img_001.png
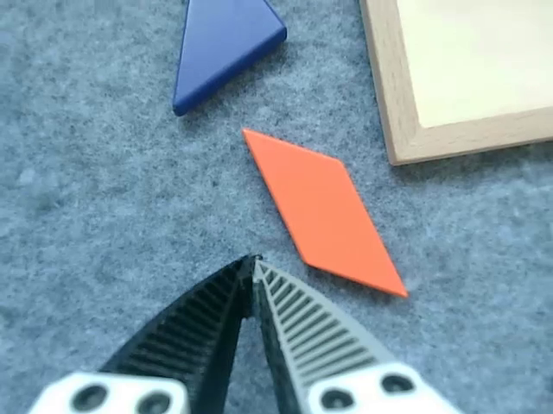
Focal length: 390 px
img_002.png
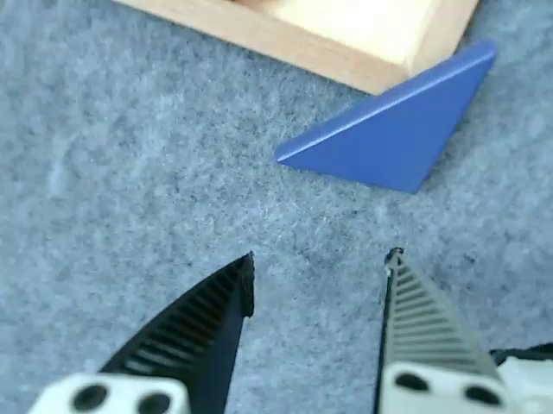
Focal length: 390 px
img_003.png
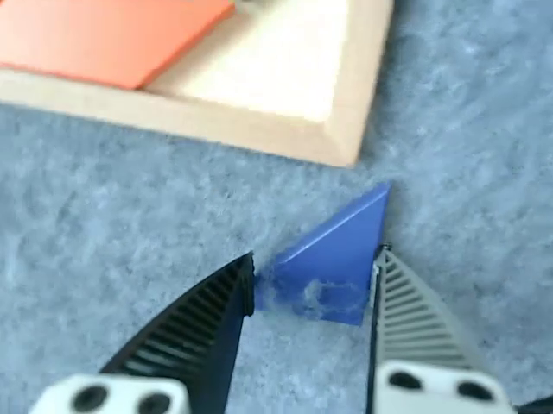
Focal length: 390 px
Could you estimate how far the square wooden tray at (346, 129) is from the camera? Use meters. Close to 0.103 m.
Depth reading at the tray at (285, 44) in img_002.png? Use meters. Roughly 0.111 m.
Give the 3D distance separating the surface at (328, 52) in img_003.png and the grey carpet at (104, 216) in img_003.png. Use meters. About 0.086 m apart.
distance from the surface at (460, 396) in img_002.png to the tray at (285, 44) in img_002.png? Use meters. It's about 0.095 m.
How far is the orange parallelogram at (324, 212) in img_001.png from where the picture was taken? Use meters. 0.123 m or so.
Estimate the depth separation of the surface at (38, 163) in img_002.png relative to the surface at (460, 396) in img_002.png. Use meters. 0.061 m.
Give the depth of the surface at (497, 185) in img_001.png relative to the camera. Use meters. Around 0.130 m.
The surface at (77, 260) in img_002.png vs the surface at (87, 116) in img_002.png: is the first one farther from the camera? yes
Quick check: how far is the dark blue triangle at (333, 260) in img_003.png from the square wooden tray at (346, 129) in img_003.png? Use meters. Just about 0.040 m.
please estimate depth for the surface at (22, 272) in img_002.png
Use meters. About 0.148 m.
